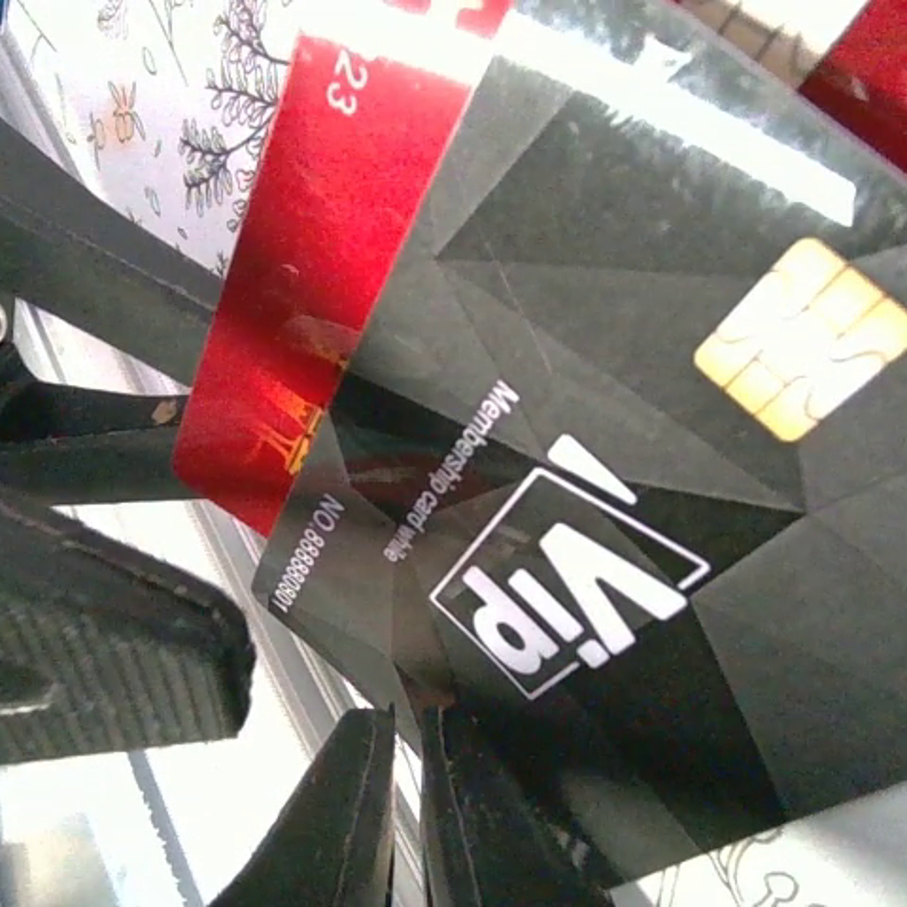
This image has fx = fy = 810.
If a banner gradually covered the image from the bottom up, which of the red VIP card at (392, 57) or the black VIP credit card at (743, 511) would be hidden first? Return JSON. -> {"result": "the black VIP credit card"}
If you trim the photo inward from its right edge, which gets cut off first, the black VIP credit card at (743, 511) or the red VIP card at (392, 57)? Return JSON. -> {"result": "the black VIP credit card"}
